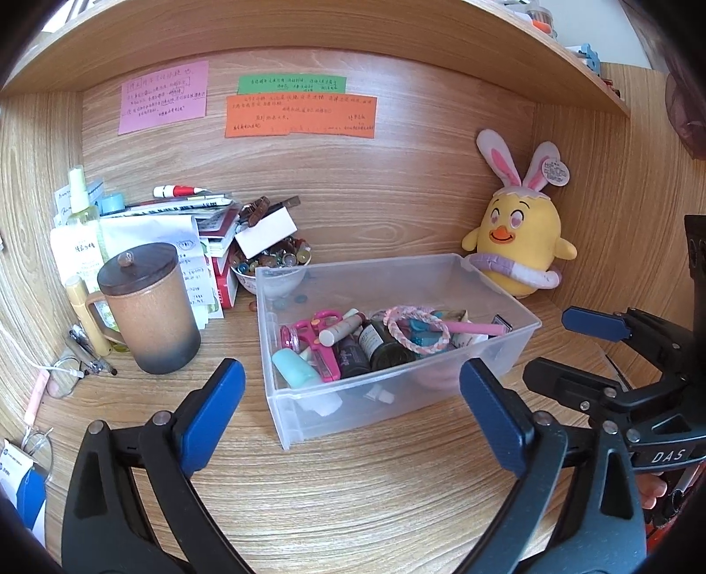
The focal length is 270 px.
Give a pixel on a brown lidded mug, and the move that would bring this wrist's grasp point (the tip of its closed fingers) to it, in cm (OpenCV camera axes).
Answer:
[150,309], offset (-17.5, -1.4, 5.6)

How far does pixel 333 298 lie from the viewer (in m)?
0.317

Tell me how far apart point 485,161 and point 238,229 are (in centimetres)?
41.1

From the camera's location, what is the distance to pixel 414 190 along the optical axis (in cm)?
40.6

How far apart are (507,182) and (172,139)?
20.91 inches

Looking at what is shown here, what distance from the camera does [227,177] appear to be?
1.080 ft

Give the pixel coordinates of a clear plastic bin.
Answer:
[489,353]

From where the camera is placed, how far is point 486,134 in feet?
1.171

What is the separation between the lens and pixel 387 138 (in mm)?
355

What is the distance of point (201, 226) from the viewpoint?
10.36 inches

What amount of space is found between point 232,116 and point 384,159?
0.750 ft

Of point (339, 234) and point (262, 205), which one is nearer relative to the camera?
point (262, 205)

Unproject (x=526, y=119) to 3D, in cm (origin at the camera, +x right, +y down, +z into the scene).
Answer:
(32.7, -31.2, 36.3)

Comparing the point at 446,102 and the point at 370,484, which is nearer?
the point at 370,484

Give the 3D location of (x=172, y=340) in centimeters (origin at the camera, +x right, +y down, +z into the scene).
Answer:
(-17.2, 5.2, 21.4)

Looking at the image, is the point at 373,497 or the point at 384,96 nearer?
the point at 373,497

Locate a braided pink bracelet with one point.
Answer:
[414, 331]

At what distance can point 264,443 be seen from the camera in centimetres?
18.4

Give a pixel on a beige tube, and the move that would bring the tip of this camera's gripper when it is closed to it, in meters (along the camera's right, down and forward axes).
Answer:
(342, 329), offset (-0.010, 0.007, 0.125)

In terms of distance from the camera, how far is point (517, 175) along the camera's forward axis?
369 mm

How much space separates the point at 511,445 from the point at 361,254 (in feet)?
1.288

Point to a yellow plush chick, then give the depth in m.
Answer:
(516,238), 0.342 m
